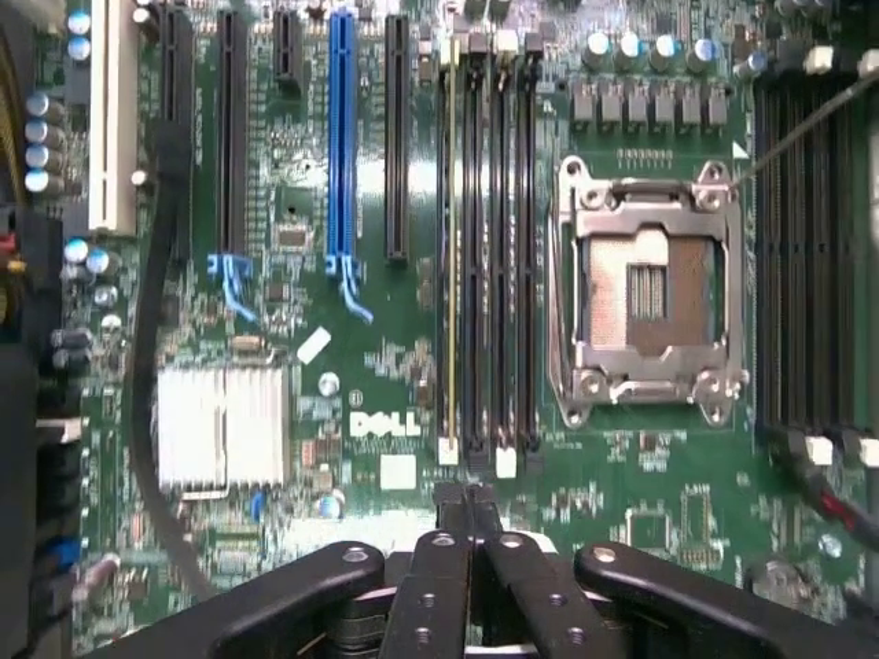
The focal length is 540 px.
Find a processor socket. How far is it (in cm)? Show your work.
Pixel: (650, 290)
Opposite edges: (645, 179), (647, 403)
Apparent size = √((647 - 645)² + (403 - 179)²) = 224 px
Real size ≈ 8.5 cm
Distance = focal length × real size / apparent size = 540 × 8.5 / 224 = 20.5 cm
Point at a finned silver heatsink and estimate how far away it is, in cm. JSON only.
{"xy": [220, 427], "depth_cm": 19.2}
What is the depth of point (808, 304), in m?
0.210
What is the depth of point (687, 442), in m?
0.210
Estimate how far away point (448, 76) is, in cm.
20.2
